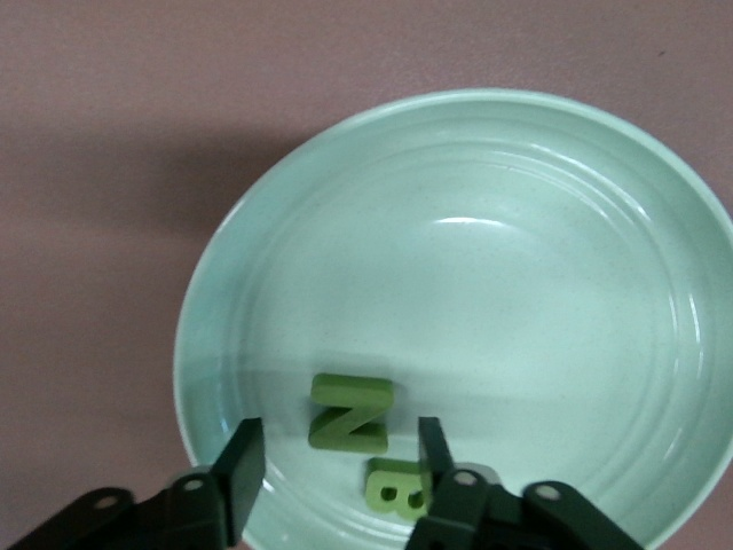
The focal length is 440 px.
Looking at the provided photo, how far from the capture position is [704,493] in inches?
6.26

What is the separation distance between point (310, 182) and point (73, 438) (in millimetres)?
146

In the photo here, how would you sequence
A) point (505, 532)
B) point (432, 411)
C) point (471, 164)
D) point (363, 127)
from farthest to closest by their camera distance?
point (432, 411)
point (471, 164)
point (363, 127)
point (505, 532)

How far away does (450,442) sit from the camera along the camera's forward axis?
0.18 m

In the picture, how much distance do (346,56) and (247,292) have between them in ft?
0.28

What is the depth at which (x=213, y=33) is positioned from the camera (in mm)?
143

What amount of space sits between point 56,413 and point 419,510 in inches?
6.00

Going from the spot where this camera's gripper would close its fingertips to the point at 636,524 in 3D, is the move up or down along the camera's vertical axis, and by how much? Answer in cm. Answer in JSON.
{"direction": "down", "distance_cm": 3.6}

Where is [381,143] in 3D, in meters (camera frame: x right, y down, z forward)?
(0.004, -0.041, 0.138)

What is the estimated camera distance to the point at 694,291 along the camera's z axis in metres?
0.15

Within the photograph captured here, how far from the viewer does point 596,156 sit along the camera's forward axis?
14.0cm

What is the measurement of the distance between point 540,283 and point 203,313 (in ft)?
0.39

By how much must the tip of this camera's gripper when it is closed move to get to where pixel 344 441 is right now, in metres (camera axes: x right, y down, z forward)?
(0.001, 0.004, 0.008)

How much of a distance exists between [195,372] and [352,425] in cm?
6.1

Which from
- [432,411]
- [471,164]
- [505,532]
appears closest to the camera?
[505,532]

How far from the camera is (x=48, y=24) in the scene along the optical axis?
0.14 m

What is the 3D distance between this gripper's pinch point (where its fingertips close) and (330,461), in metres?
0.02

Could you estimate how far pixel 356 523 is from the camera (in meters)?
0.18

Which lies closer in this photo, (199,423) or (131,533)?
(131,533)

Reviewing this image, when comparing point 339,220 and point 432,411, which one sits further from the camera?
point 432,411

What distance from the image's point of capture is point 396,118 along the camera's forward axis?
12.8 cm

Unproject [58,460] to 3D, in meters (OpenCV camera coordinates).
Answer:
(-0.129, 0.076, 0.183)

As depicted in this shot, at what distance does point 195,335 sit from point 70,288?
58 mm

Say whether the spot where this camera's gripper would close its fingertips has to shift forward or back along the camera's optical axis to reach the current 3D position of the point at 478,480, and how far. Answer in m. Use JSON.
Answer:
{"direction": "back", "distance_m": 0.052}

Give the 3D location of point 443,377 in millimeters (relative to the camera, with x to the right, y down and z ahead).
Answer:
(29, 39, 172)

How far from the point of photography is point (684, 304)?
157mm

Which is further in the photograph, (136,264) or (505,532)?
(136,264)
